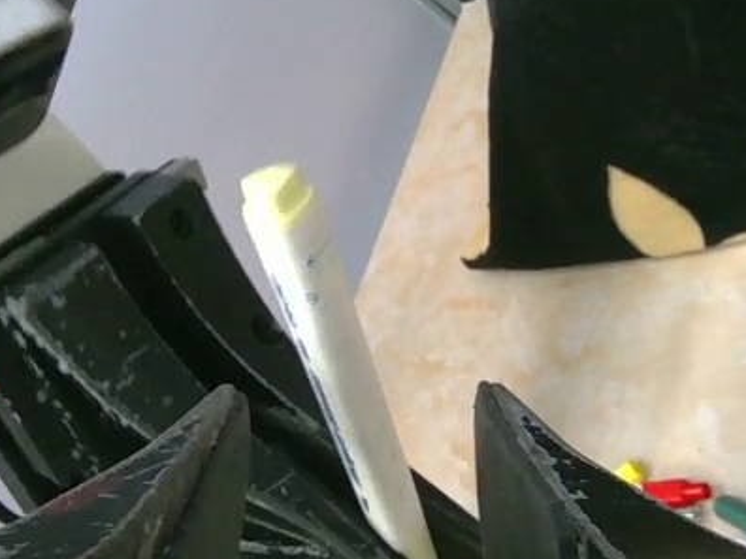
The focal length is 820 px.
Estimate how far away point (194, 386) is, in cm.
17.9
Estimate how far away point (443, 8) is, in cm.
83.5
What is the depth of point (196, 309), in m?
0.182
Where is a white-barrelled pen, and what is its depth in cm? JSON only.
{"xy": [281, 211], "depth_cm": 13.3}
